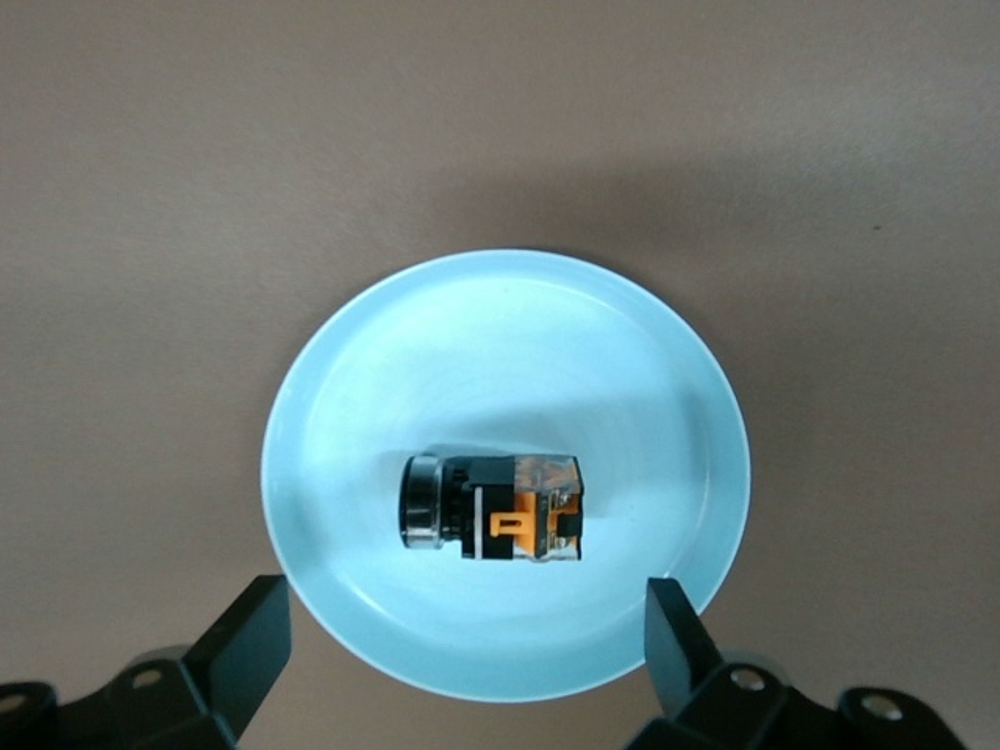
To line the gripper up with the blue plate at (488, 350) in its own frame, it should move 0.2 in right and 2.7 in up.
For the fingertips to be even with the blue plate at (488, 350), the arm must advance 2.8 in.
